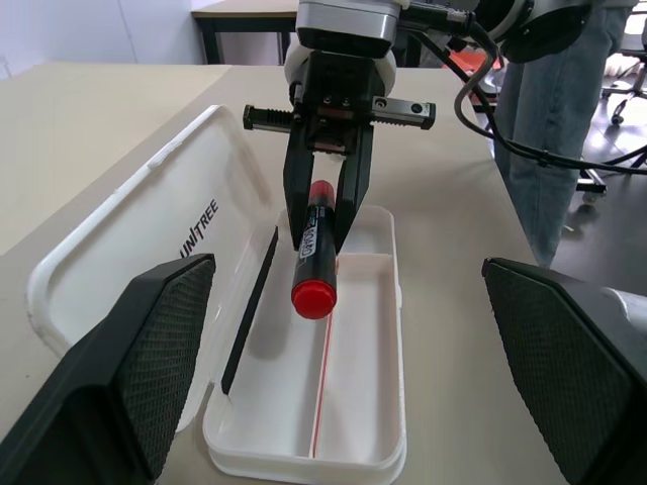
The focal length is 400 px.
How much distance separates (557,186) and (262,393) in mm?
1114

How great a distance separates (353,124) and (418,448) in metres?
0.16

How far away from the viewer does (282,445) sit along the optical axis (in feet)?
0.58

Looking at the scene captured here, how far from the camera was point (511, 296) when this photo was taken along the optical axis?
8.9cm

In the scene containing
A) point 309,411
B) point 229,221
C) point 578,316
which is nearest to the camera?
point 578,316

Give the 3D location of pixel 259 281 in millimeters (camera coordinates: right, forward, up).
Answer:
(-40, 254, -24)

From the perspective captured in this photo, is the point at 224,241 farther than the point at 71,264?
Yes

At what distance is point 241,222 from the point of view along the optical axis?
269mm

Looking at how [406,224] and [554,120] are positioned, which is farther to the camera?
[554,120]

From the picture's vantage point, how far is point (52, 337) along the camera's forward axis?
0.420 feet

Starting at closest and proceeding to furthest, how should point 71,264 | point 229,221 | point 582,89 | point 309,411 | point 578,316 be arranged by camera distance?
point 578,316 < point 71,264 < point 309,411 < point 229,221 < point 582,89

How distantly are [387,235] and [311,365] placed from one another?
11.6 centimetres

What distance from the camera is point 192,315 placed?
0.286ft

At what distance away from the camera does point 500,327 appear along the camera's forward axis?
9.4 centimetres

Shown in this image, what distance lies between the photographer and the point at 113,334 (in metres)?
0.06

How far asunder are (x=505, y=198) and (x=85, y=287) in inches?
12.31

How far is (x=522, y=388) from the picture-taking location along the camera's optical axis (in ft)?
0.28

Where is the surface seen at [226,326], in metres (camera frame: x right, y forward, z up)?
(-0.053, 0.219, -0.045)

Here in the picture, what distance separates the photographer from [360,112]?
0.21 m

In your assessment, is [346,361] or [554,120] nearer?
[346,361]

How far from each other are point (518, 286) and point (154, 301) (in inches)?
2.90

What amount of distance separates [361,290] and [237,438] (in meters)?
0.11

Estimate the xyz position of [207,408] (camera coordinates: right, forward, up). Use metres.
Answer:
(-0.052, 0.180, -0.075)
